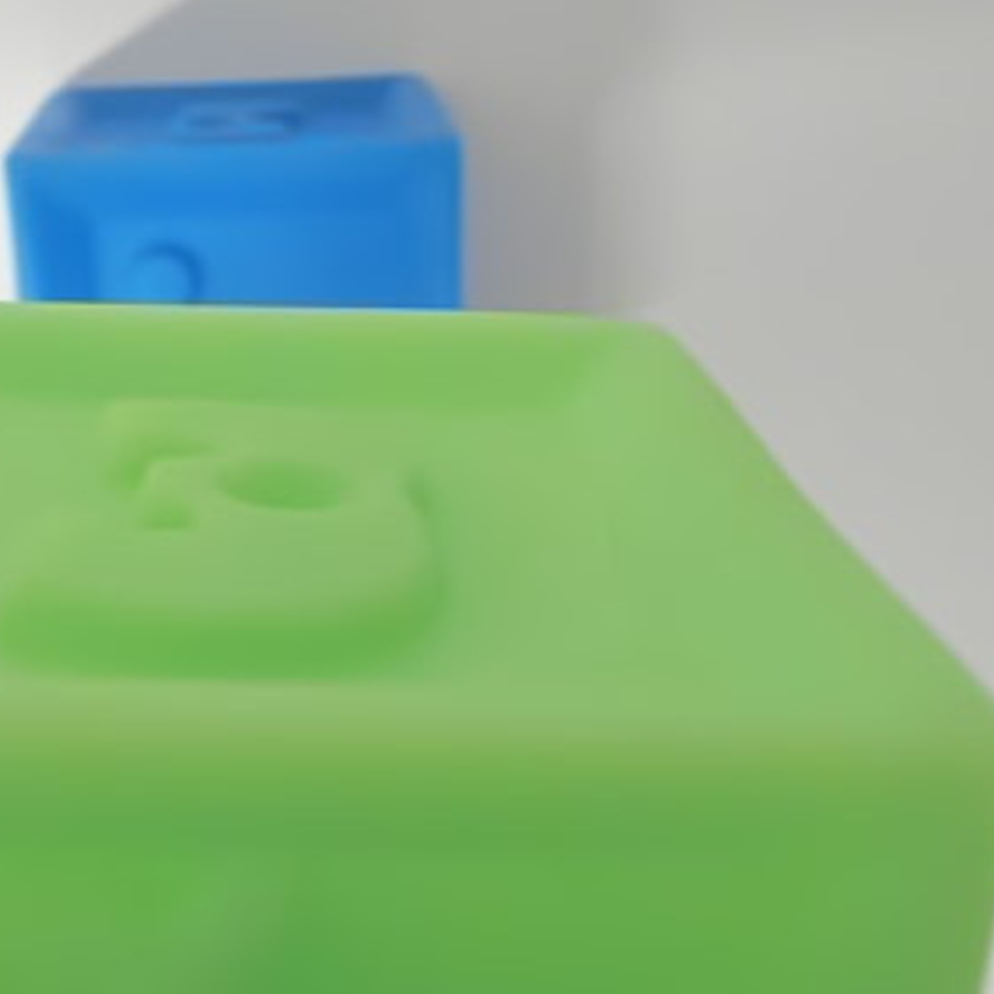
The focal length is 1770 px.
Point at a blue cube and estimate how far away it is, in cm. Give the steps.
Pixel: (292, 194)
Opposite edges: (12, 190), (460, 190)
Apparent span = 460 − 12 = 448 px
Physical span ≈ 5.3 cm
Depth = focal length × physical span / apparent span = 1770 × 5.3 / 448 = 20.9 cm
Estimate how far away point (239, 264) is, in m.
0.21
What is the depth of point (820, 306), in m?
0.26
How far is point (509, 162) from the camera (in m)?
0.26
